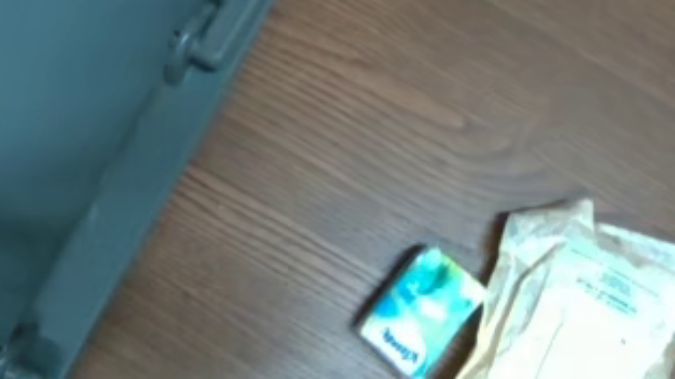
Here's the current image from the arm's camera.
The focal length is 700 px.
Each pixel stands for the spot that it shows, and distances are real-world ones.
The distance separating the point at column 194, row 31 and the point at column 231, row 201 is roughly 28.1 centimeters.
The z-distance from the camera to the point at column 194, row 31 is 18.8 centimeters.
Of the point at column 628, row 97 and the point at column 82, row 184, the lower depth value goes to the point at column 82, row 184.
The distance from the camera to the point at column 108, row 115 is 43.7 centimeters.
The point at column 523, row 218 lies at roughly 46.4 centimeters from the camera.
